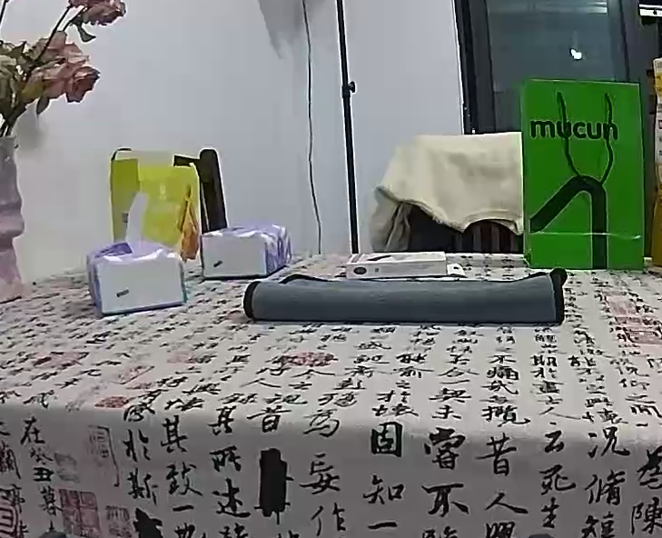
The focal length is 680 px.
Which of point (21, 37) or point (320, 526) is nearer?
point (320, 526)

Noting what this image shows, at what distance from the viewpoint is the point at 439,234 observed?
1786mm

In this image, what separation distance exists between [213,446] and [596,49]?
235.2cm

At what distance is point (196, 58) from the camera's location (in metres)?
1.706

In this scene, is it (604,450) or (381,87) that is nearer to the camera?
(604,450)

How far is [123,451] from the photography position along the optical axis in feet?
1.298

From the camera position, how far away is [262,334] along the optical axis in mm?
583

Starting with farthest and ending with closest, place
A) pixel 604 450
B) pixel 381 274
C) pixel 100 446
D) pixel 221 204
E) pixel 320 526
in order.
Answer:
pixel 221 204 > pixel 381 274 > pixel 100 446 > pixel 320 526 > pixel 604 450

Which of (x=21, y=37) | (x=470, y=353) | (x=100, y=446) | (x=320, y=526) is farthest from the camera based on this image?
(x=21, y=37)

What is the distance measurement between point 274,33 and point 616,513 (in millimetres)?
2108

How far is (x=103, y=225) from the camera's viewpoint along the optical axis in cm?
132.0

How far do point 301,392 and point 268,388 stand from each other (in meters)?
0.023

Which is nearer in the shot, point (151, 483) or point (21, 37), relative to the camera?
point (151, 483)

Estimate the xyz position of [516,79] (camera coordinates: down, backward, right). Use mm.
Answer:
(-712, -2362, 677)

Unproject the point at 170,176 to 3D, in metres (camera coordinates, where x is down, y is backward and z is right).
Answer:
(-0.144, -1.002, -0.241)

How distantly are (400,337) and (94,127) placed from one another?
975 mm

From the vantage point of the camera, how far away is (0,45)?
0.765 m

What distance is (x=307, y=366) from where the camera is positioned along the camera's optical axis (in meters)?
0.467

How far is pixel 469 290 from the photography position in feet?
1.925

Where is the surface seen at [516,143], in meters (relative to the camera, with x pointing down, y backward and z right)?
(-0.347, -1.747, 0.493)

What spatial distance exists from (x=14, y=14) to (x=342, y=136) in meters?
1.318

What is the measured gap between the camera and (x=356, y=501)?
1.169 ft

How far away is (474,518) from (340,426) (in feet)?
0.292
